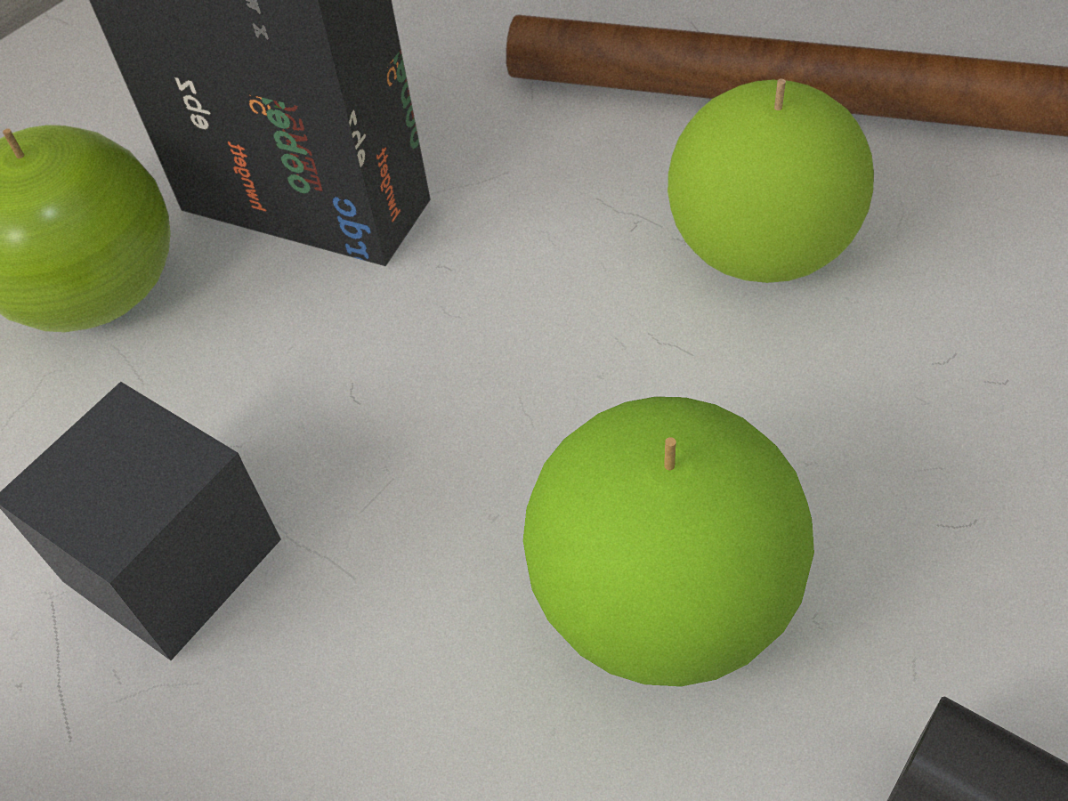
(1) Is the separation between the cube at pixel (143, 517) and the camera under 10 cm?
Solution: no
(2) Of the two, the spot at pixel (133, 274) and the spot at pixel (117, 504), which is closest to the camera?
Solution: the spot at pixel (117, 504)
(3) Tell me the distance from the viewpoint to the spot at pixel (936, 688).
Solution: 30.5 cm
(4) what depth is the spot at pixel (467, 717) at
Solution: 30.9 cm
